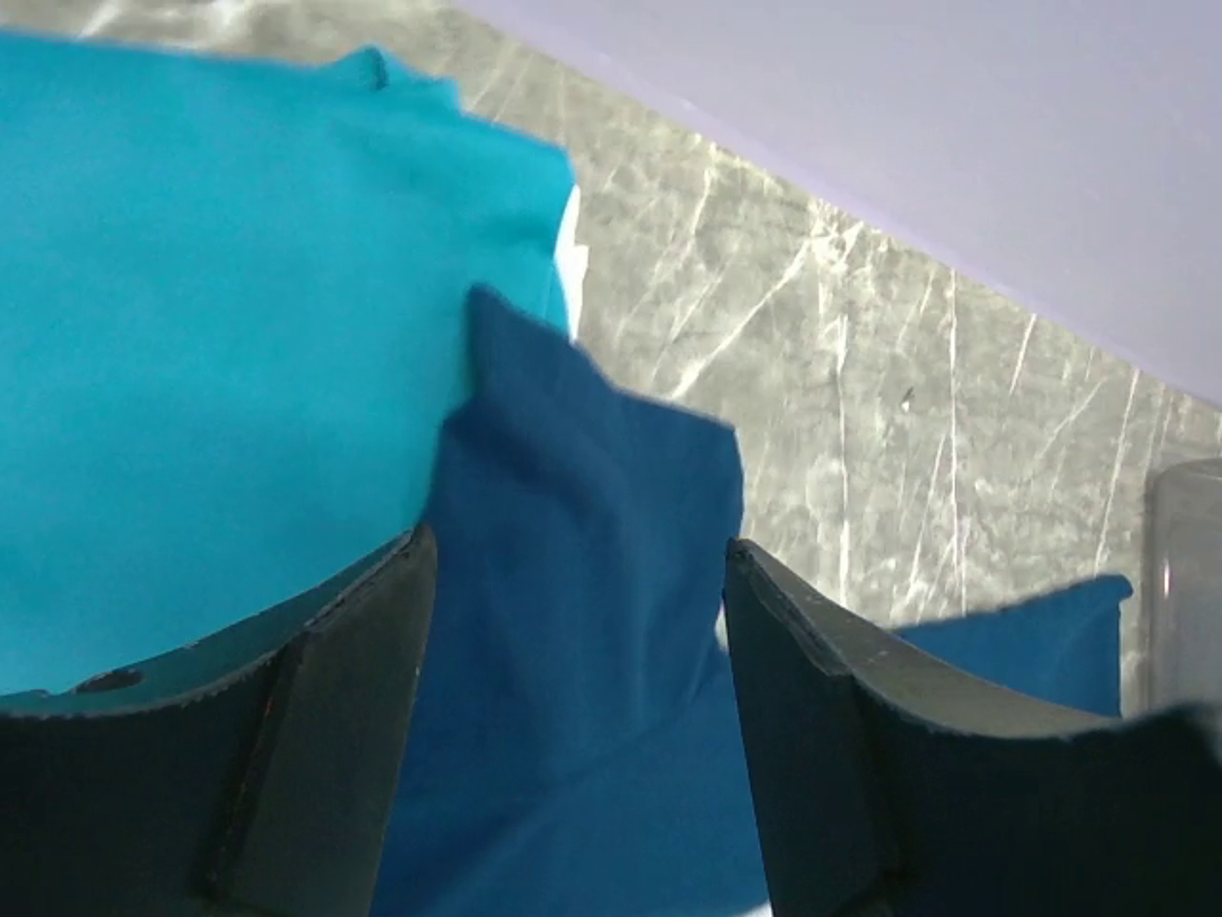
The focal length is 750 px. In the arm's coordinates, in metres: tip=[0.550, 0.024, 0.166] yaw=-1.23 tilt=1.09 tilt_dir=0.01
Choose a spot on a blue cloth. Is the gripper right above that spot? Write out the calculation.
Blue cloth: at (249, 247)
Going straight down, the gripper lands at: (419, 546)
Gap right in the picture ≈ -0.056 m
Gap up in the picture ≈ 0.085 m
Picture right, in the arm's axes = (cos(yaw), sin(yaw)) = (cos(-1.23), sin(-1.23)) = (0.334, -0.942)
Picture up, in the arm's axes = (-sin(yaw), cos(yaw)) = (0.942, 0.334)
Move = gap right · picture right + gap up · picture up = -0.056 · (0.334, -0.942) + 0.085 · (0.942, 0.334) = (0.061, 0.081) m
Goal = tip + move = (0.550, 0.024) + (0.061, 0.081) = (0.611, 0.105) m
Distance to move = √(0.061² + 0.081²) = 0.101 m
Lined up (within 0.02 m)? 0.101 ≥ 0.02, so no
